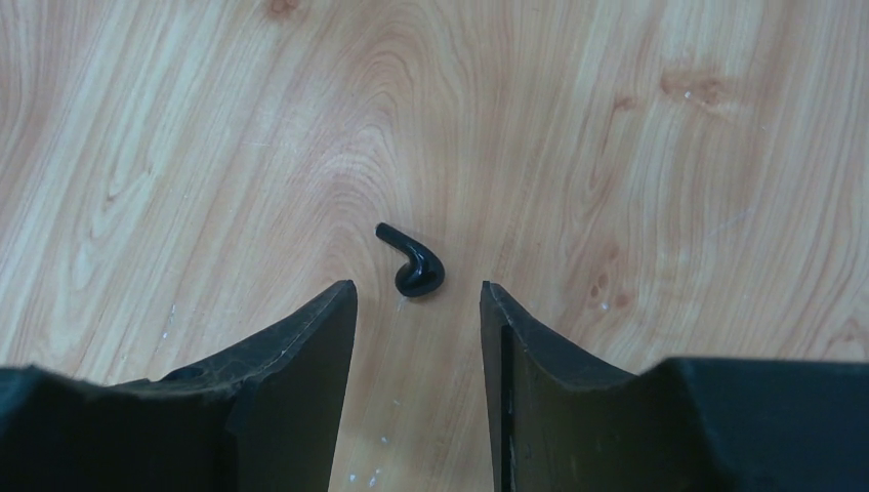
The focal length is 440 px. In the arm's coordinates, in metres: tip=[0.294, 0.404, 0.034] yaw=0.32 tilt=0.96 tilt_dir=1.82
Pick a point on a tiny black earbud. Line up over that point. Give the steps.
Tiny black earbud: pixel (420, 276)
Going straight down, the gripper lands at: (410, 294)
Error right in the image ~ 0.003 m
Error up in the image ~ 0.006 m
Image right, in the arm's axes = (cos(yaw), sin(yaw)) = (cos(0.32), sin(0.32)) = (0.949, 0.315)
Image up, in the arm's axes = (-sin(yaw), cos(yaw)) = (-0.315, 0.949)
Move = error right * image right + error up * image up = 0.003 * (0.949, 0.315) + 0.006 * (-0.315, 0.949) = (0.001, 0.007) m
Goal = tip + move = (0.294, 0.404) + (0.001, 0.007) = (0.295, 0.411) m
Length of the move = sqrt(0.001**2 + 0.007**2) = 0.007 m
Lined up before the move (within 0.02 m)? 0.007 < 0.02, so yes
